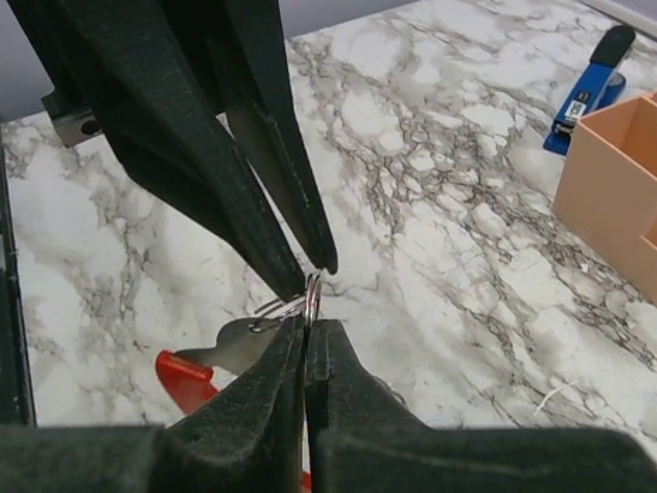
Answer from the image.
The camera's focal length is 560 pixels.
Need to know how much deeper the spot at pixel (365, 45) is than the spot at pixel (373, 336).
That's about 28.1 centimetres.
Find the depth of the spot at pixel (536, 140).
It's 52.3 centimetres away.
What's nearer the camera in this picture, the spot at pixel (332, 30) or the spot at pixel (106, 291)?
Looks like the spot at pixel (106, 291).
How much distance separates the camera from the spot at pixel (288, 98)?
I'd estimate 14.8 centimetres.
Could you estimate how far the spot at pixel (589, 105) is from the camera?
49.1 centimetres from the camera.
